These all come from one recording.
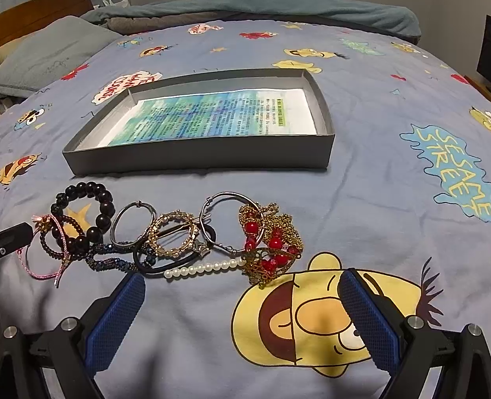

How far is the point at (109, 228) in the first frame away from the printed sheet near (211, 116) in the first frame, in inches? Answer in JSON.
{"value_in": 7.4}

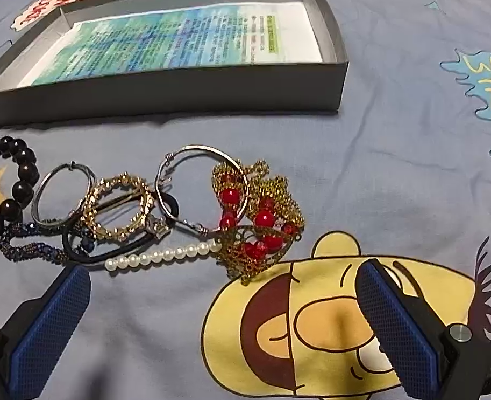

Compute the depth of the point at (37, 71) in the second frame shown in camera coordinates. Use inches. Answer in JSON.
{"value_in": 10.4}

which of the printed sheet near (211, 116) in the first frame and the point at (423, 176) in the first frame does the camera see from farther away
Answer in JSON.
{"value": "printed sheet near (211, 116) in the first frame"}

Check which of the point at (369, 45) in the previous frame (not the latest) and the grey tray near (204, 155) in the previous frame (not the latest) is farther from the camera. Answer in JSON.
{"value": "point at (369, 45) in the previous frame (not the latest)"}

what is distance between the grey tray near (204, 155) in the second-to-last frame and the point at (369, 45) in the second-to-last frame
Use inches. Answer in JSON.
{"value_in": 29.5}

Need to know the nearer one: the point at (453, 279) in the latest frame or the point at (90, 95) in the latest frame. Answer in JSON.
{"value": "point at (453, 279) in the latest frame"}

